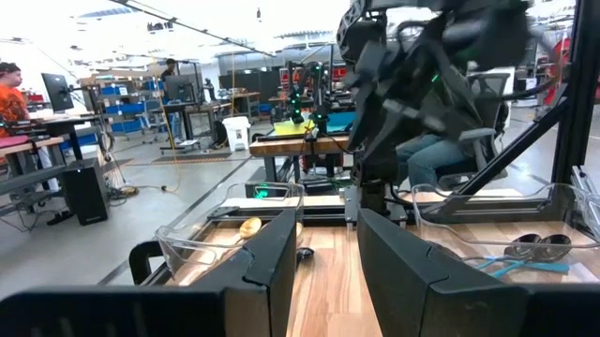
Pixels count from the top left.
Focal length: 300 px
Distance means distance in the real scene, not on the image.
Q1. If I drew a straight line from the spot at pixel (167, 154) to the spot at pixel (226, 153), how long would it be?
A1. 110 centimeters.

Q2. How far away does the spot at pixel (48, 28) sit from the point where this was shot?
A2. 457 centimeters.

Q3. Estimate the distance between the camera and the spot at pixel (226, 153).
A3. 531 centimeters.

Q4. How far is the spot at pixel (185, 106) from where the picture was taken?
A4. 526 centimeters.

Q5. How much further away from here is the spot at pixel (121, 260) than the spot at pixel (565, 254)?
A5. 177 centimeters.

